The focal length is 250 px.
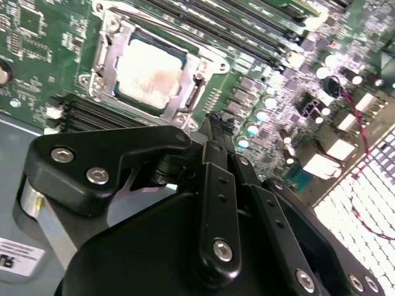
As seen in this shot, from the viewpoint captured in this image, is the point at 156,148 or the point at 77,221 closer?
the point at 77,221

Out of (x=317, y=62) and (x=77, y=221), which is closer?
(x=77, y=221)

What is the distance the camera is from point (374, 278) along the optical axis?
82 mm

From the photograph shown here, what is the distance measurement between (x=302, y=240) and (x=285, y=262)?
1.43 inches

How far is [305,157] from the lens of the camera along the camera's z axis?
7.65 inches

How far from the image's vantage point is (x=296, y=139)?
210 mm

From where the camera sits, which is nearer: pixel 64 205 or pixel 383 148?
pixel 64 205

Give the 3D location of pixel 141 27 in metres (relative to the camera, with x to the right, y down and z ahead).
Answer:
(-0.038, -0.082, 0.166)

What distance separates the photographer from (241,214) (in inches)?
3.60

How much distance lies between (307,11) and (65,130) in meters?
0.202

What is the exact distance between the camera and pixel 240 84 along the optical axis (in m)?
0.182

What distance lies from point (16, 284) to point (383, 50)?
268 mm

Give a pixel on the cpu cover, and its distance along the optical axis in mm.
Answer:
[108,59], 178 mm

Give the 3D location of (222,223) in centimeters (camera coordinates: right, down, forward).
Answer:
(0.7, 2.2, 7.0)

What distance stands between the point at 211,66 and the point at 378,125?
0.411 ft

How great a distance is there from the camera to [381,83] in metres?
0.169

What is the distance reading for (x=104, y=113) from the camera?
0.206 m

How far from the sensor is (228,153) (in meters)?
0.128
